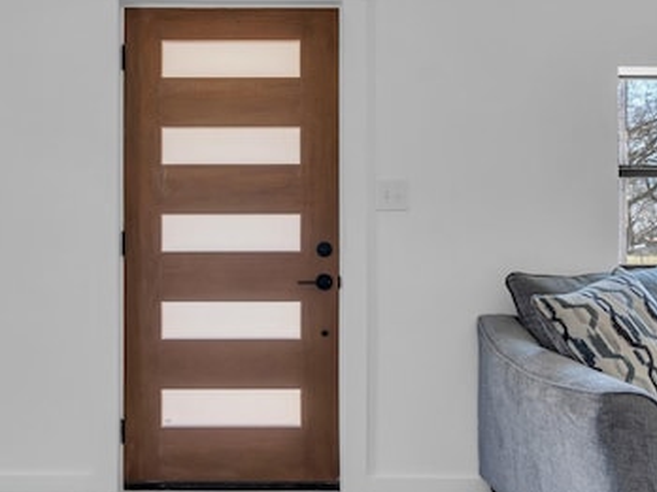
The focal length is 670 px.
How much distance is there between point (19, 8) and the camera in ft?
8.90

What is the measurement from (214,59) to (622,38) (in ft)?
5.70

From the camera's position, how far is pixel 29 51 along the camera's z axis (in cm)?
272

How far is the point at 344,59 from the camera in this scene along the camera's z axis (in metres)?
2.87

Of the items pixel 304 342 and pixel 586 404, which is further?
pixel 304 342

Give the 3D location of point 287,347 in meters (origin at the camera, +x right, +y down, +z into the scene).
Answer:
(-0.18, 0.44, 2.90)

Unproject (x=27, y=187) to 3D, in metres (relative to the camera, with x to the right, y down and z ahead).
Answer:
(-1.29, -0.25, 2.72)

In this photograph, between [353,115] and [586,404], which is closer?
[586,404]

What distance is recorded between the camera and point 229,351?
2.87 meters

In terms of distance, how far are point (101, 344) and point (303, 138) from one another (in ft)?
4.07

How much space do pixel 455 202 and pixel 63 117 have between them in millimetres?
1712

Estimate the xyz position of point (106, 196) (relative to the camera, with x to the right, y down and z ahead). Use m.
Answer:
(-0.95, -0.21, 2.75)

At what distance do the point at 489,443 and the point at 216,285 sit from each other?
1285 mm

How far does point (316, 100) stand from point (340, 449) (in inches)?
59.3

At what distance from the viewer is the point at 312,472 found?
2.91 m

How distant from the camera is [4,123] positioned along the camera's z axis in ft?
8.90

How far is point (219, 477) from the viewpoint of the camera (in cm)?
286

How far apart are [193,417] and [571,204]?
6.09 ft

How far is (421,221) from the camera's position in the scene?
114 inches

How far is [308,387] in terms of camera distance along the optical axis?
9.57 ft
